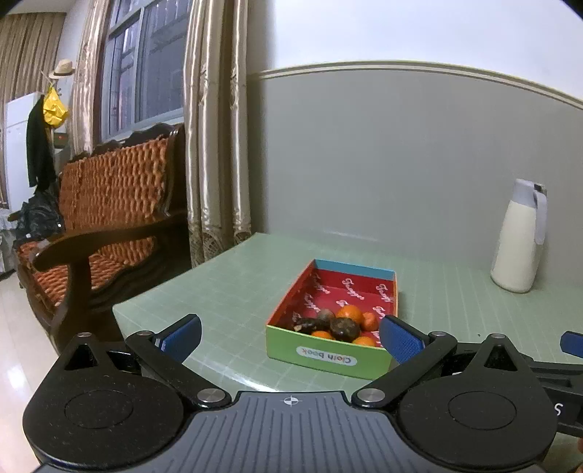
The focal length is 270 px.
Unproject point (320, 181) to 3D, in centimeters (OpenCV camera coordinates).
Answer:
(9.1, -20.9, 79.6)

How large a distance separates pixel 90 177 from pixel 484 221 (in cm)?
181.0

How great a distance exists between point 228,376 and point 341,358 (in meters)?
0.147

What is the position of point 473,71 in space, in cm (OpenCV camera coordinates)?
(49.0, -47.9, 48.1)

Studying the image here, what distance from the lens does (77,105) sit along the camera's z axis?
1322 mm

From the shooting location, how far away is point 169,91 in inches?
46.41

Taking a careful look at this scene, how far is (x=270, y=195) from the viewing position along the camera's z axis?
891 millimetres

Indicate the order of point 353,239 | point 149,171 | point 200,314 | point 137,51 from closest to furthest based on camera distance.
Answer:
point 200,314, point 353,239, point 149,171, point 137,51

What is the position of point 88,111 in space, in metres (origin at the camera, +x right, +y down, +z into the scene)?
(-1.408, -0.970, 1.312)

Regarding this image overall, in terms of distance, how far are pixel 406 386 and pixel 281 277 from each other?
0.526m

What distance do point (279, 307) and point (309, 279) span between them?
0.500 feet

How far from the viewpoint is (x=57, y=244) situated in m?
0.494

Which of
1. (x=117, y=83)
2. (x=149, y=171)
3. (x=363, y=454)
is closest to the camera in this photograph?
(x=363, y=454)

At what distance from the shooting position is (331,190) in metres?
0.790

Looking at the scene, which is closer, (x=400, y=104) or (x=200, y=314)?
(x=200, y=314)

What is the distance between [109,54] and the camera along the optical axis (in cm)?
127.1

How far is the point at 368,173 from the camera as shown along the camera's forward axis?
0.722 m

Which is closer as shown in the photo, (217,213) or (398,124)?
(398,124)

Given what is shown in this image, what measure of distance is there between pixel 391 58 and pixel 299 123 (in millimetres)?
353

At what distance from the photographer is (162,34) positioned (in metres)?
1.111

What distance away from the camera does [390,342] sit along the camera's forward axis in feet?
0.398

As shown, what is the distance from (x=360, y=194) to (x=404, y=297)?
1.152 feet
